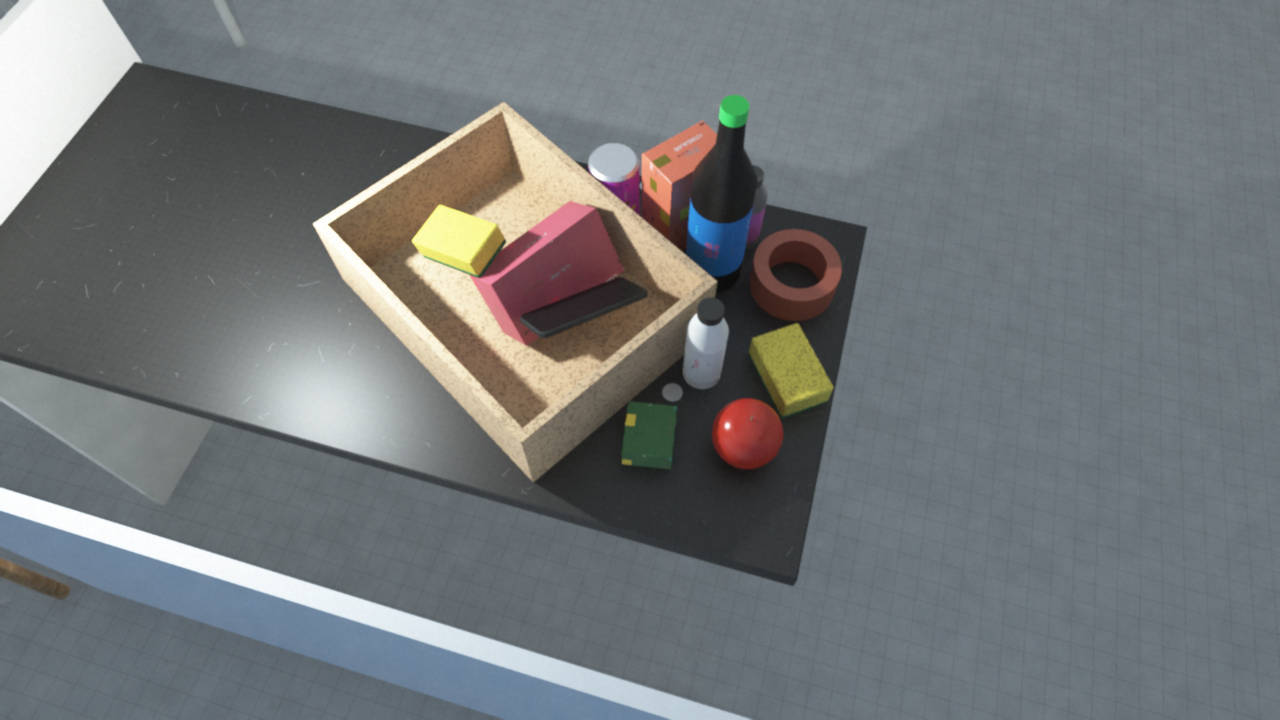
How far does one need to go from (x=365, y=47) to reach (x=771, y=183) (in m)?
1.185

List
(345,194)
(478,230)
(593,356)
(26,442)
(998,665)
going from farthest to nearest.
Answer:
1. (26,442)
2. (998,665)
3. (345,194)
4. (593,356)
5. (478,230)

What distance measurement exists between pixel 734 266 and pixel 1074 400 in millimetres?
1099

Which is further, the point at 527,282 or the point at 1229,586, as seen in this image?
the point at 1229,586

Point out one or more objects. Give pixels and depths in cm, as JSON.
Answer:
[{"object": "sponge", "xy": [460, 241], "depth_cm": 100.4}]

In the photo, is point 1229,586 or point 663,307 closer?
point 663,307

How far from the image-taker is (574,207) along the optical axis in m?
1.070

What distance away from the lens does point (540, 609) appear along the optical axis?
158.4 cm

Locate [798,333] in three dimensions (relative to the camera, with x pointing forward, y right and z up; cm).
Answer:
(104.9, 19.8, 3.3)

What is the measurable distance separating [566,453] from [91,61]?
95.4cm

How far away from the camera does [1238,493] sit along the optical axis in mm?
1699

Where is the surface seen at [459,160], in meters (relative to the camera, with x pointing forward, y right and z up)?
(1.126, -0.242, 0.268)

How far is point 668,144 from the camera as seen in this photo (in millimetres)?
1045

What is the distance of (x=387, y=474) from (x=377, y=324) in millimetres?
694

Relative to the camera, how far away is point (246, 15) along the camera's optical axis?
2.372 m

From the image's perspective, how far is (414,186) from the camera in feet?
3.599

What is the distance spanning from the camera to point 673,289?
3.501ft

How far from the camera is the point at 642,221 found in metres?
1.033
